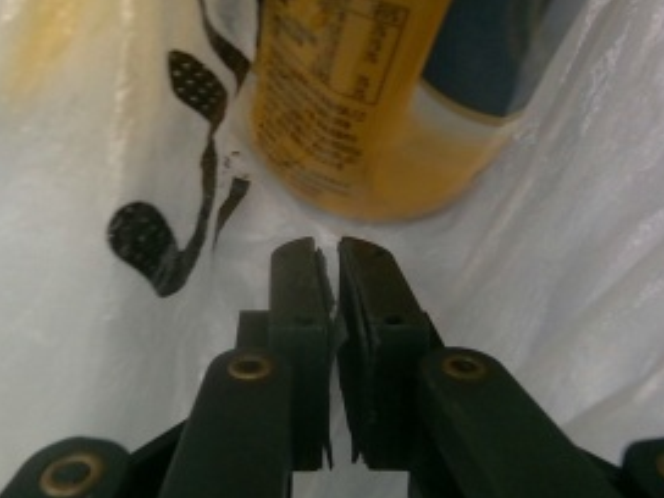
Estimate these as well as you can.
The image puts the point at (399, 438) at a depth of 3.1 inches.
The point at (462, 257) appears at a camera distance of 4.8 inches.
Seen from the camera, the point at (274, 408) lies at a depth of 2.5 inches.
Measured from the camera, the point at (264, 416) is 2.4 inches away.
